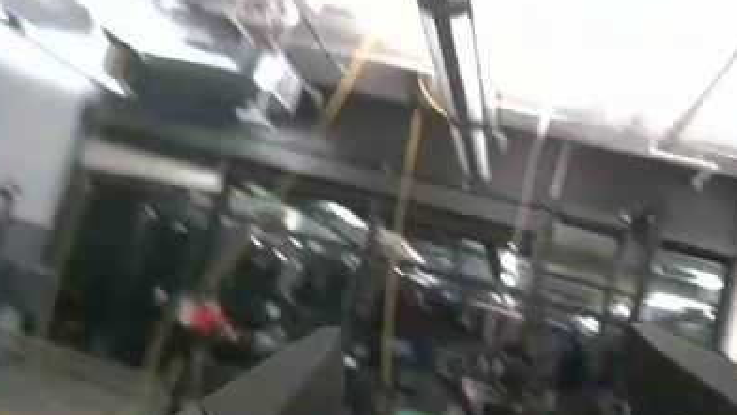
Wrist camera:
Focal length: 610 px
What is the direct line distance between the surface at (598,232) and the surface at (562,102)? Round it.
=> 1.1 m
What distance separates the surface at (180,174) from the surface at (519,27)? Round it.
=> 3.3 m
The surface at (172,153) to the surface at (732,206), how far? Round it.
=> 4.7 m
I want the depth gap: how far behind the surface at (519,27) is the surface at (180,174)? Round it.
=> 2.1 m
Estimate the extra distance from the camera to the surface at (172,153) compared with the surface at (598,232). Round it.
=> 0.9 m
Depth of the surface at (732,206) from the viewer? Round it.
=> 4.5 m
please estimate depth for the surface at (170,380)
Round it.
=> 5.3 m
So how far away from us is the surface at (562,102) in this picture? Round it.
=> 4.2 m
